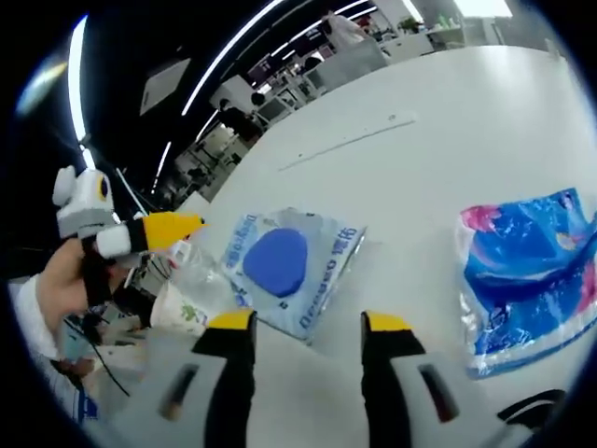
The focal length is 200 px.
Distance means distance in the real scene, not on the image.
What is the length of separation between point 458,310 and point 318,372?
107mm

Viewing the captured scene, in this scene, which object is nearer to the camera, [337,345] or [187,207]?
[337,345]

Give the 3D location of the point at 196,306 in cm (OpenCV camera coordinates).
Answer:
(-15.0, 10.8, 22.0)

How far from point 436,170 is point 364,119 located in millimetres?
226

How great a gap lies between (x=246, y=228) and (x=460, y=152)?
297 millimetres

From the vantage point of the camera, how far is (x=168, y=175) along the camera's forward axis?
4462 millimetres

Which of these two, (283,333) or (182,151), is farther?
(182,151)

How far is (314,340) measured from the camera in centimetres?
13.8

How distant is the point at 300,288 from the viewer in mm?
172

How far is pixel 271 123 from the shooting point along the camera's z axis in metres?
2.56

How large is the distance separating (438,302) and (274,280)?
0.15 metres

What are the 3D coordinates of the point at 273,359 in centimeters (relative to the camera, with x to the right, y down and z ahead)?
(-3.0, 12.0, 14.5)

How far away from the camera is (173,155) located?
4.38 meters

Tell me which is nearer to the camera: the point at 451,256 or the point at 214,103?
the point at 451,256

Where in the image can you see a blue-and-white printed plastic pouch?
(528, 274)

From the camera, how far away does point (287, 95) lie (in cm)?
277.7

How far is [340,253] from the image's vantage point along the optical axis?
15.0cm

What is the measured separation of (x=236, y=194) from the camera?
536 millimetres
